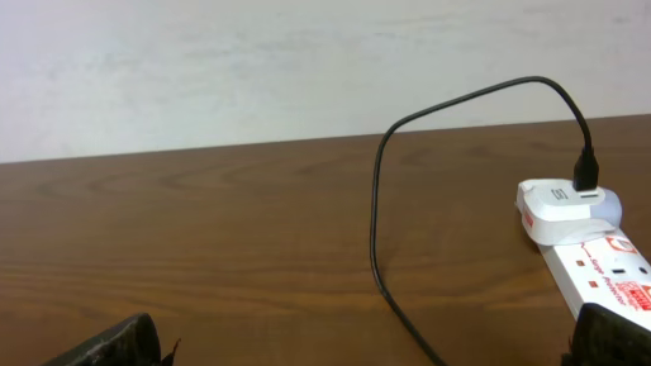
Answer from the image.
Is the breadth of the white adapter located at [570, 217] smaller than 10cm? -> Yes
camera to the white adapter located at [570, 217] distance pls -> 32cm
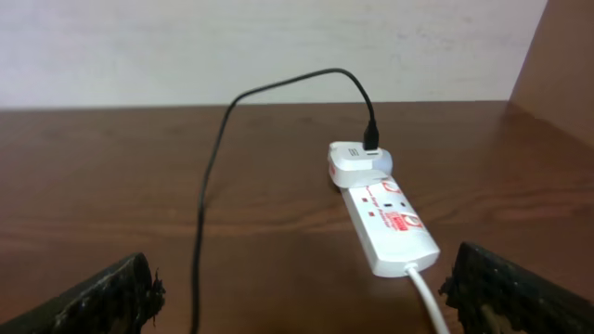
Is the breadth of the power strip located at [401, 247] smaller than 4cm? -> No
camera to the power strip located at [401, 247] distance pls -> 27cm
